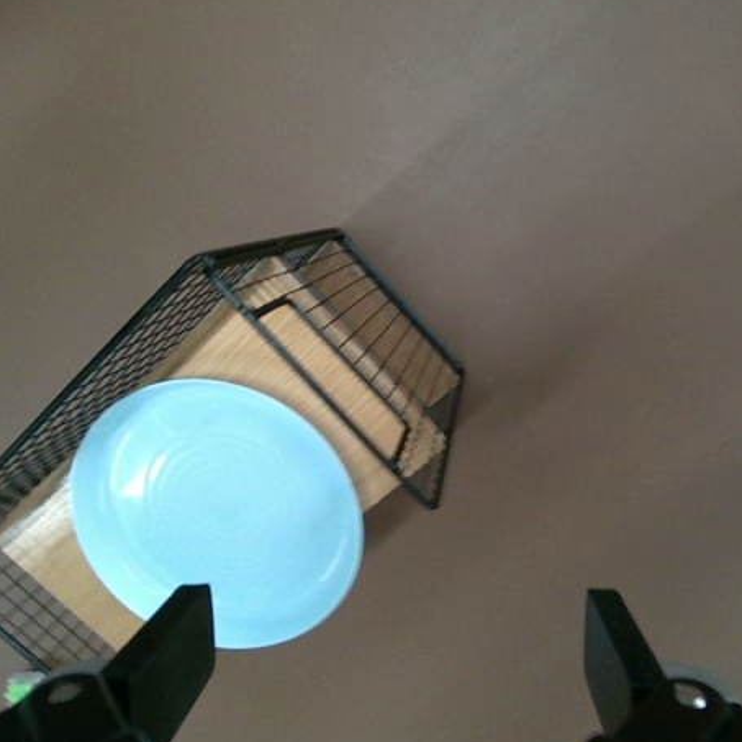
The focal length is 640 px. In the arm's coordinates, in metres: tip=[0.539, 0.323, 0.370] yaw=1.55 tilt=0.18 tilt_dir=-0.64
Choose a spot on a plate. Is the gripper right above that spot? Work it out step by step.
Plate: at (202, 482)
Where the gripper would land: (477, 330)
Error right in the picture ≈ -0.154 m
Error up in the picture ≈ -0.058 m
Picture right, in the arm's axes = (cos(yaw), sin(yaw)) = (cos(1.55), sin(1.55)) = (0.021, 1.000)
Picture up, in the arm's axes = (-sin(yaw), cos(yaw)) = (-1.000, 0.021)
Move = error right · picture right + error up · picture up = -0.154 · (0.021, 1.000) + (-0.058) · (-1.000, 0.021) = (0.055, -0.155) m
Target = tip + move = (0.539, 0.323) + (0.055, -0.155) = (0.594, 0.168) m
Length of the move = √(0.055² + (-0.155)²) = 0.164 m
Lined up (within 0.02 m)? 0.164 ≥ 0.02, so no
